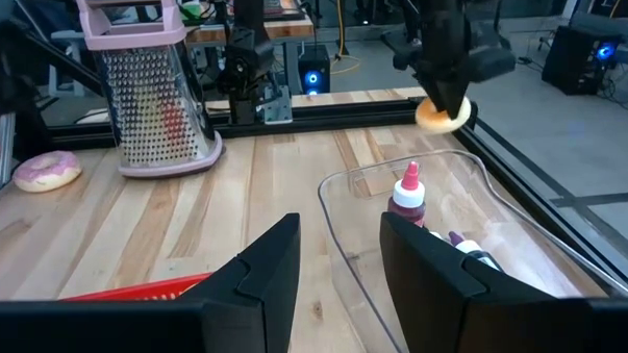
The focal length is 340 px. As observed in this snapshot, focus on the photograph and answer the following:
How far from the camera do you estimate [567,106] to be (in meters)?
2.63

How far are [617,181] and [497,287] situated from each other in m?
2.36

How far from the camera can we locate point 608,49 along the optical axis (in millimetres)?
2658

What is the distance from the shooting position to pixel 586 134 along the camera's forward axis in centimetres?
225.4

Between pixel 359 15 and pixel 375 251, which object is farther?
pixel 359 15

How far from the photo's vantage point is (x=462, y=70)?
41.5 centimetres

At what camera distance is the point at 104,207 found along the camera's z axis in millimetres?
460

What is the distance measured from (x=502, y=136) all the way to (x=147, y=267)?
241.4 cm

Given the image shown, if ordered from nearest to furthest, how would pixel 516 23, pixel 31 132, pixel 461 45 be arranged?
pixel 461 45 → pixel 31 132 → pixel 516 23

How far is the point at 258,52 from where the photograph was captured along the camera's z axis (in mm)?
525

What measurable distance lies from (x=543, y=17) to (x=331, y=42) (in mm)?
2947

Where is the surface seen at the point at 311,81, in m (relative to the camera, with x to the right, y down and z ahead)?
(-0.014, -0.633, 2.268)

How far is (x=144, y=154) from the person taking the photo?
0.49 metres

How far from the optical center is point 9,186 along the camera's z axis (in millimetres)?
508

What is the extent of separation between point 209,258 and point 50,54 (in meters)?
0.41

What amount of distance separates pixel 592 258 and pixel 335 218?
0.901 feet

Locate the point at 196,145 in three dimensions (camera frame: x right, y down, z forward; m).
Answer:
(-0.174, -0.046, 0.503)

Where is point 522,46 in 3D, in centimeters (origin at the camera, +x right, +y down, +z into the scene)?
(244.4, -152.6, 392.8)

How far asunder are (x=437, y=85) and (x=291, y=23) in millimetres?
1187

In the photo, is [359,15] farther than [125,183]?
Yes

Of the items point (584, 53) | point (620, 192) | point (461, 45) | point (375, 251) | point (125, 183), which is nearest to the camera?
point (375, 251)

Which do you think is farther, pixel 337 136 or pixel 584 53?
pixel 584 53

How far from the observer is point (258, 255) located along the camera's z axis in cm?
7.5
